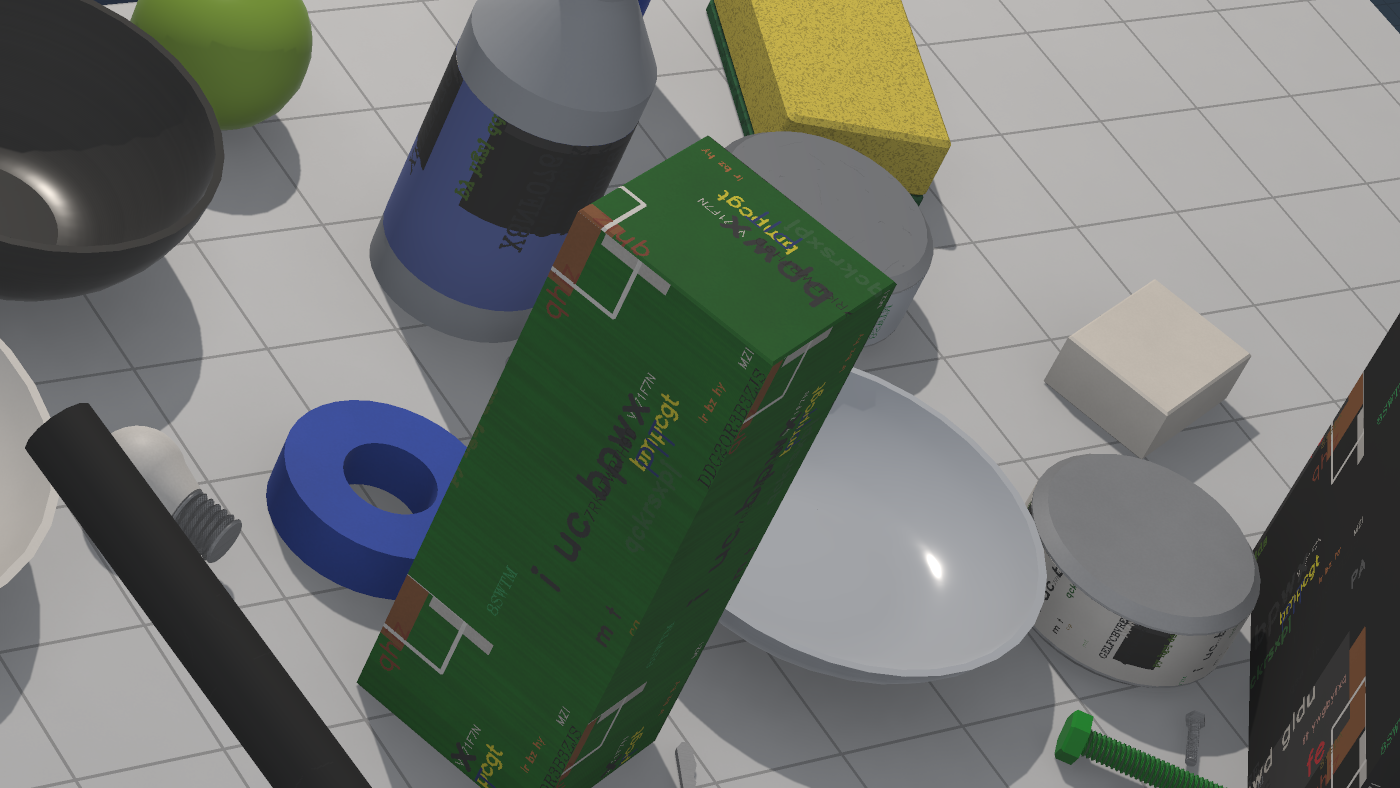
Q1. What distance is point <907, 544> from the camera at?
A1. About 1.68 m.

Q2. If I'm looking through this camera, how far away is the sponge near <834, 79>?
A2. 1.82 m, roughly.

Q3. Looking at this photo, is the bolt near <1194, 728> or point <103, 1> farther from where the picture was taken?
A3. Point <103, 1> is the farther one.

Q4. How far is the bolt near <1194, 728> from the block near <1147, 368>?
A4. It comes to 0.16 m.

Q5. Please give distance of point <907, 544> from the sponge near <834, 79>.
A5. Around 0.22 m, point to point.

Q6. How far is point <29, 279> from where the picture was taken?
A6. 1.57 m or so.

